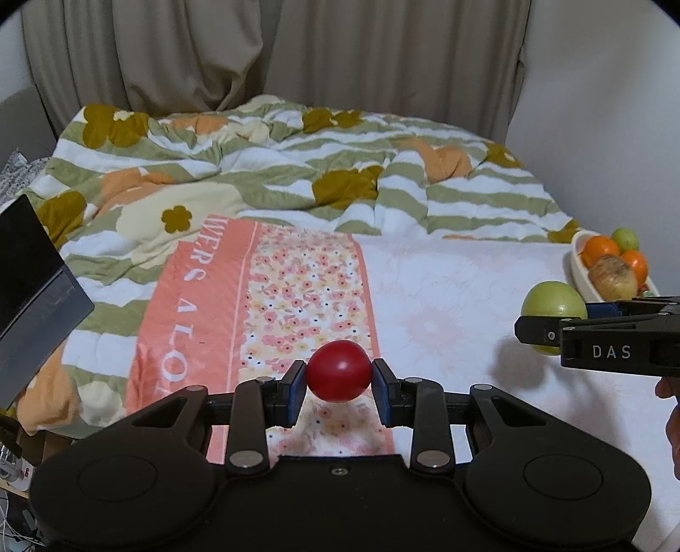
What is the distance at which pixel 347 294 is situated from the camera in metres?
0.284

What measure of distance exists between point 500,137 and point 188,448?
5.277 ft

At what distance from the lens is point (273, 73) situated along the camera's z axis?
1.031m

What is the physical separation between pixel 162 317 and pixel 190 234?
41.0cm

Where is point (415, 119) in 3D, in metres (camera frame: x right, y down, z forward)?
(0.302, -0.721, 1.129)

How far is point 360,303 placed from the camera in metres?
0.279

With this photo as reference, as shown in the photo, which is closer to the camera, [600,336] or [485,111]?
[600,336]

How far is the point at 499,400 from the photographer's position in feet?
0.292

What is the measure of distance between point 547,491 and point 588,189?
1.194 m

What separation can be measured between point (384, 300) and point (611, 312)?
19.6cm

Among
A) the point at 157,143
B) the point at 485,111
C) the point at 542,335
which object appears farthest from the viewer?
the point at 485,111

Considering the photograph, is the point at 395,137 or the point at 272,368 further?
the point at 395,137

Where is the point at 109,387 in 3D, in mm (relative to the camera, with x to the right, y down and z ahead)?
(-364, 144, 388)

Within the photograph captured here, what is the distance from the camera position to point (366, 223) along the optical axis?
1.889 feet

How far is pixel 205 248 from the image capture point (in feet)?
0.991

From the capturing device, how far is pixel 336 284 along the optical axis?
291mm

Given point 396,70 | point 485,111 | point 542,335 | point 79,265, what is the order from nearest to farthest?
point 542,335, point 79,265, point 396,70, point 485,111

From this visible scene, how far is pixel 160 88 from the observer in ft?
2.921

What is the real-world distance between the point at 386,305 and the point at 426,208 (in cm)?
49.5

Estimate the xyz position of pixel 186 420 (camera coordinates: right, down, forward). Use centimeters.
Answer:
(-4.3, 3.5, 7.6)

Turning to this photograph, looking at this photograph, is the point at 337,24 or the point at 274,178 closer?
the point at 274,178

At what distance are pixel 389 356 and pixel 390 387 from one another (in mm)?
138

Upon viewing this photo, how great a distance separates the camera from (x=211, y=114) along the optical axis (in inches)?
37.96
